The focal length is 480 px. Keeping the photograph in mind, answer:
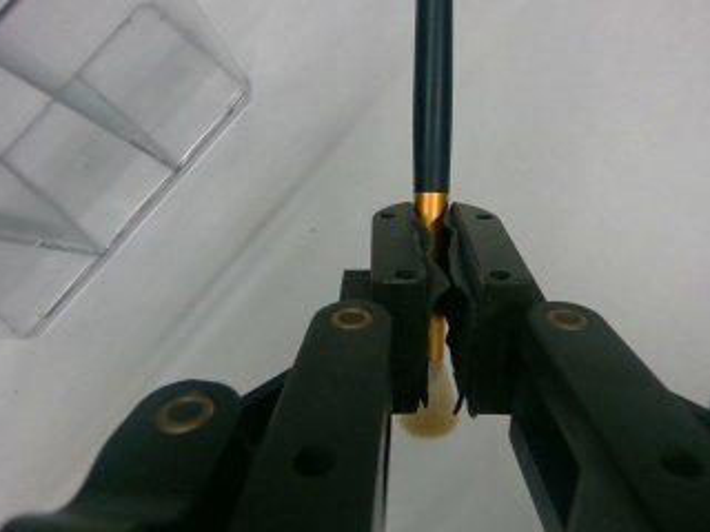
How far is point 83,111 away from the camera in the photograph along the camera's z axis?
0.628ft

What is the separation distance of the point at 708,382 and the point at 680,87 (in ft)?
0.35

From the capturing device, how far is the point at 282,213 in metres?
0.18

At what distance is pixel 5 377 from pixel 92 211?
6.8 centimetres

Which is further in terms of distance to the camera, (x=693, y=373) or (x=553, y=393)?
(x=693, y=373)

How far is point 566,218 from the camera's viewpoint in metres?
0.17

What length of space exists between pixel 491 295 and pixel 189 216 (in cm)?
13.8

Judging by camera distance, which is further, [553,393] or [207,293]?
[207,293]

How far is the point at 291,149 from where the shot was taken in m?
0.18

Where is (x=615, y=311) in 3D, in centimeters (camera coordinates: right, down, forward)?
(9.3, 1.6, 16.4)

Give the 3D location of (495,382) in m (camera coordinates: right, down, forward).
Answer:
(0.025, 0.020, 0.083)

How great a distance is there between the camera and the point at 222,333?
7.07 inches

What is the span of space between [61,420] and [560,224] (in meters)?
0.19

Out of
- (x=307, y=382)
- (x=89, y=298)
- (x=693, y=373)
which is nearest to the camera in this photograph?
(x=307, y=382)

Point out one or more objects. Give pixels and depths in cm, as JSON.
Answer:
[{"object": "brush", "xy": [433, 100], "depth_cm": 8.9}]

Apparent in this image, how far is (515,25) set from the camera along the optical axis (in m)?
0.18

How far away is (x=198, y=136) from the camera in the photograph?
185mm

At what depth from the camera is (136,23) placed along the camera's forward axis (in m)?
0.19
